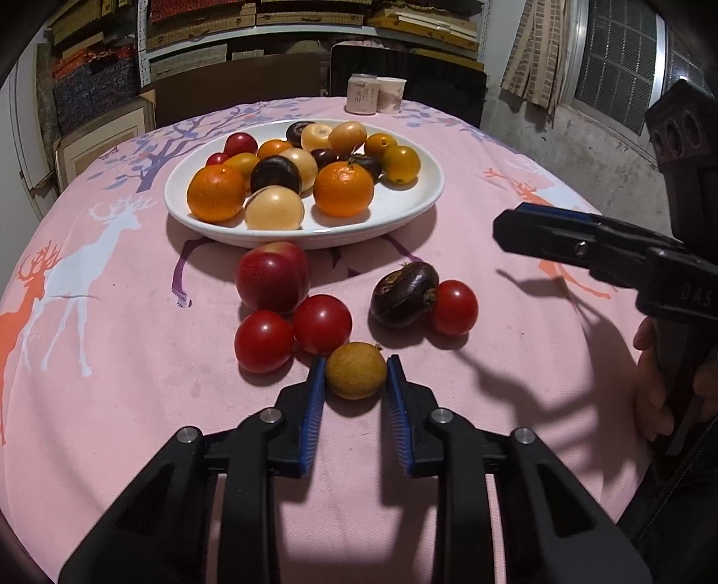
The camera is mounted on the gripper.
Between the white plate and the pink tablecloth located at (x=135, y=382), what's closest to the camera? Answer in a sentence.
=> The pink tablecloth is closer to the camera.
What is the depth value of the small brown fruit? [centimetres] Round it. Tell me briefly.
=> Maybe 11 cm.
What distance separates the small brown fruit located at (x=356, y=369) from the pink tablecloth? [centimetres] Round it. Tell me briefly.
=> approx 12 cm
